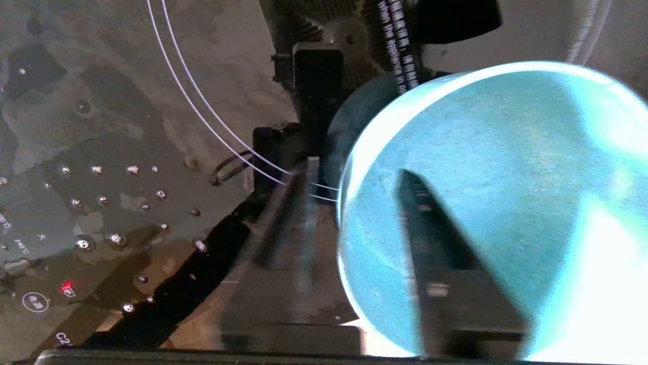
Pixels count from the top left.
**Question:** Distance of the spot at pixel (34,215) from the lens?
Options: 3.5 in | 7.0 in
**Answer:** 7.0 in

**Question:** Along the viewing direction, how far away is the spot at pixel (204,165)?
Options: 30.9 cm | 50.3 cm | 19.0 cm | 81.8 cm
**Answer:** 19.0 cm

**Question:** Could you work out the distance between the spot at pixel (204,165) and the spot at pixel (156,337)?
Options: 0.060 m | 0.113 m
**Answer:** 0.113 m

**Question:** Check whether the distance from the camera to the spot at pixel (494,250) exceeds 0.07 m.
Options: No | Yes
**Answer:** Yes

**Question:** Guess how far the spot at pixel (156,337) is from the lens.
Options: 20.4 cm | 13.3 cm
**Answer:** 20.4 cm

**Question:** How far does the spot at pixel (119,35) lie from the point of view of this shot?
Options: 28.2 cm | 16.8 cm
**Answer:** 16.8 cm

